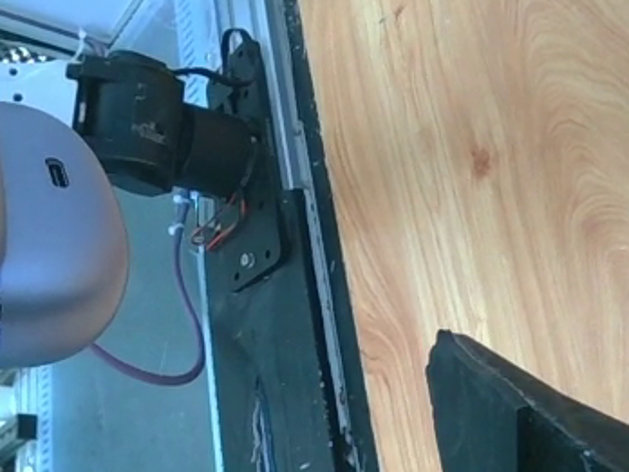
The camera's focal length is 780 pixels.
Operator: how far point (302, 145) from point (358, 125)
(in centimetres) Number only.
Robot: 6.2
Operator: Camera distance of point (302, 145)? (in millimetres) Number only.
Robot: 562
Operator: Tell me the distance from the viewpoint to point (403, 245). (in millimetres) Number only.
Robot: 461
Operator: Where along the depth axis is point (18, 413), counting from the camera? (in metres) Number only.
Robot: 0.885
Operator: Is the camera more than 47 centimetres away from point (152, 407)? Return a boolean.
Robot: true
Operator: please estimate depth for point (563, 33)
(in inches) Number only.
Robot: 15.8
